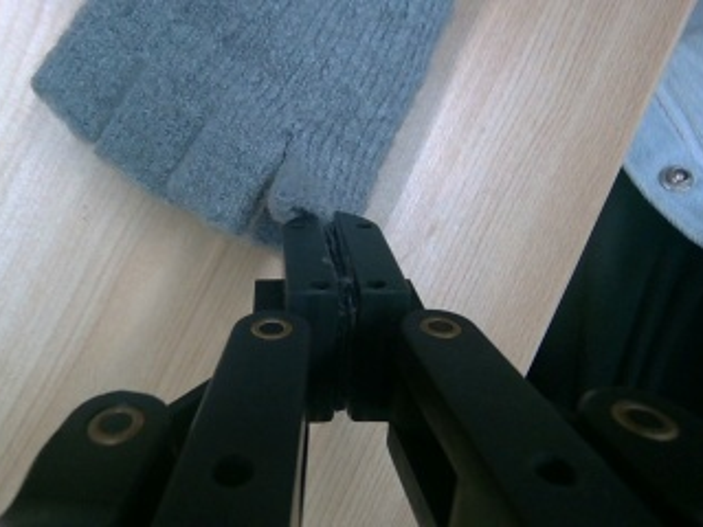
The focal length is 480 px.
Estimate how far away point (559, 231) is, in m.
0.164
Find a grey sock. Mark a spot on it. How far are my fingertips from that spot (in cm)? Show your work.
Where the fingertips would meet: pixel (337, 272), depth ≈ 11.2 cm
Grey sock: pixel (247, 115), depth ≈ 12.4 cm
Ahead = object depth - fingertip depth = 12.4 - 11.2 = 1.2 cm
Right of the fingertips ≈ -2.2 cm
Down from the fingertips ≈ -4.1 cm
Distance = sqrt(ahead^2 + right^2 + down^2) = sqrt(1.2^2 + (-2.2)^2 + (-4.1)^2) = 4.8 cm
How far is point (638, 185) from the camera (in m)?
0.180
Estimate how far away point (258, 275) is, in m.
0.150
